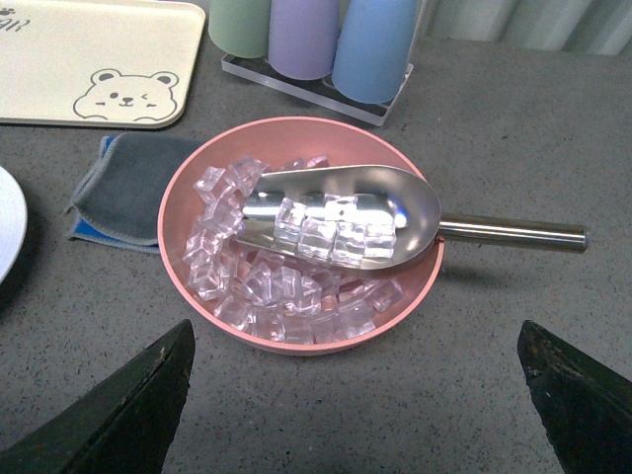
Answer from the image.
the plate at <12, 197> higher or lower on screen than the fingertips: Higher.
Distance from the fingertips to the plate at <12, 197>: 36.0 centimetres.
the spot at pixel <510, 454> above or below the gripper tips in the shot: Below.
